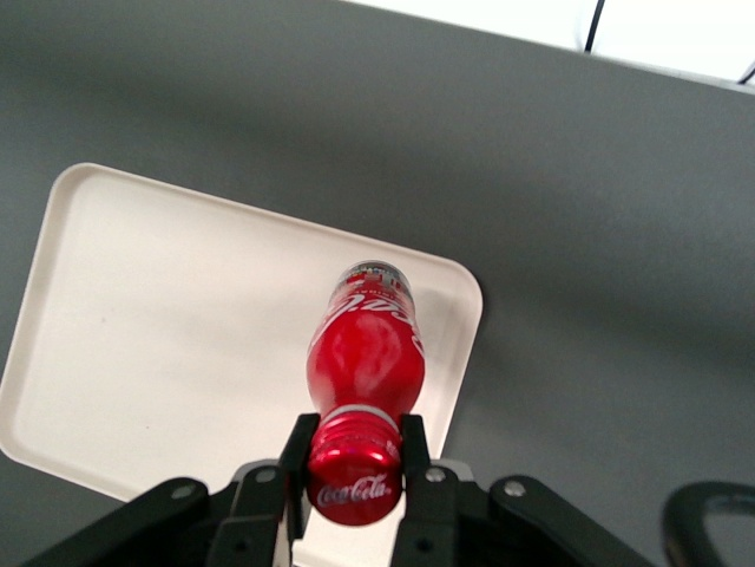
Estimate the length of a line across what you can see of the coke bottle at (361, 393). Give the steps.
Real span: about 4.1 cm
Opposite edges: (307, 382), (413, 404)
Span in pixels = sqrt((413 - 307)^2 + (404 - 382)^2) = 108 px
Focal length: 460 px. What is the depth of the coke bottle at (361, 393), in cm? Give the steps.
Distance = focal length * real span / span in pixels = 460 * 4.1 / 108 = 17.5 cm
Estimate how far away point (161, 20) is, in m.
0.39
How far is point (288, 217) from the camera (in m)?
0.37
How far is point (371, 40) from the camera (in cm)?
36.7
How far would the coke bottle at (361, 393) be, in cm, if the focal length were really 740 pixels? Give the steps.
Distance = focal length * real span / span in pixels = 740 * 4.1 / 108 = 28.1 cm
